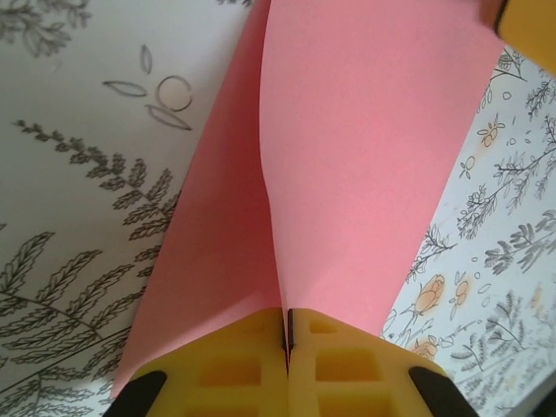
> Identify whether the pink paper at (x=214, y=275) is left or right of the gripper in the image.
left
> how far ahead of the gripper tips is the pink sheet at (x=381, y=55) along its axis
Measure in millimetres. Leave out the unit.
43
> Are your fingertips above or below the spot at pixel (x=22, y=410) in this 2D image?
above
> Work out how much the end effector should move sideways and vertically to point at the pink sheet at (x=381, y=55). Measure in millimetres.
26 right, then 58 up
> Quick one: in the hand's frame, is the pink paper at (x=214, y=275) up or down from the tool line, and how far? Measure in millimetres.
10 up
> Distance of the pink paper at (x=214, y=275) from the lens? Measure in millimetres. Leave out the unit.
97
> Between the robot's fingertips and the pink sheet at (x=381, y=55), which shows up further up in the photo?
the pink sheet at (x=381, y=55)
